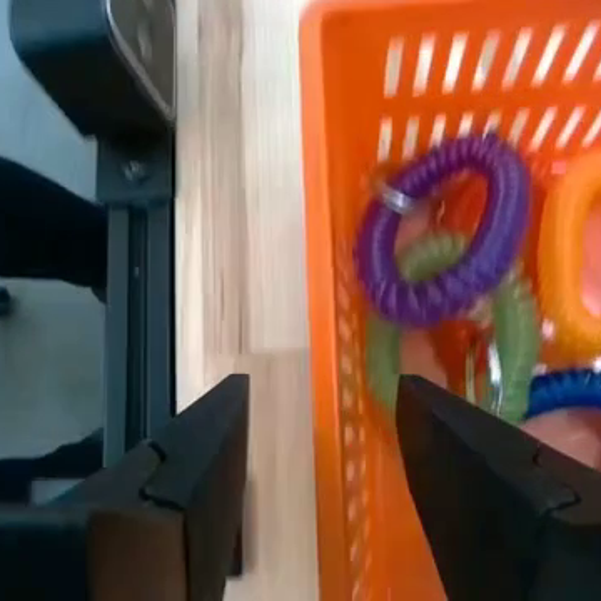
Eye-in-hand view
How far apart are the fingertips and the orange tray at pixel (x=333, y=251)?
0.029 m
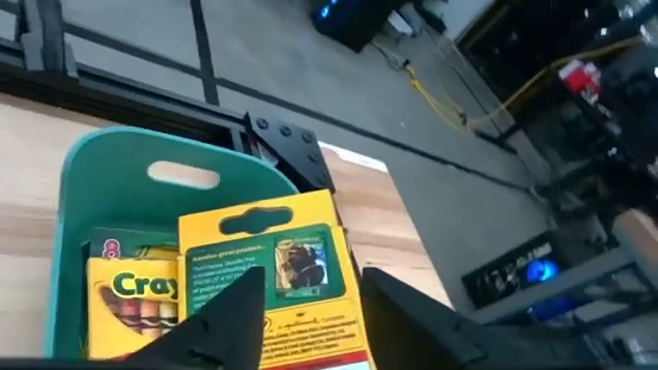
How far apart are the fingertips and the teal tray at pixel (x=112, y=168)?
0.098 m
